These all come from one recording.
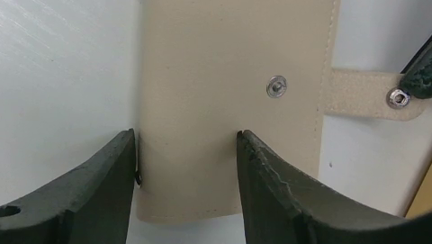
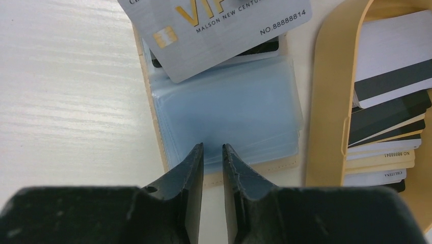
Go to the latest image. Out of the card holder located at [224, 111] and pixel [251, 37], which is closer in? pixel [251, 37]
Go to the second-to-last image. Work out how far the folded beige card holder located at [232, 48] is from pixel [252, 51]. approx. 0.3 inches
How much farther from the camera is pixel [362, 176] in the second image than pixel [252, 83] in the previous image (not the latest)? 1.0 inches
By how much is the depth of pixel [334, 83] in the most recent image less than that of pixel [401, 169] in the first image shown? 3.2 inches
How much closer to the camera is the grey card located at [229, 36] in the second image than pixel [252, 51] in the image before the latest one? 1.2 inches
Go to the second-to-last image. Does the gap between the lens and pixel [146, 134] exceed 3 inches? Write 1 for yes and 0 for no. 1
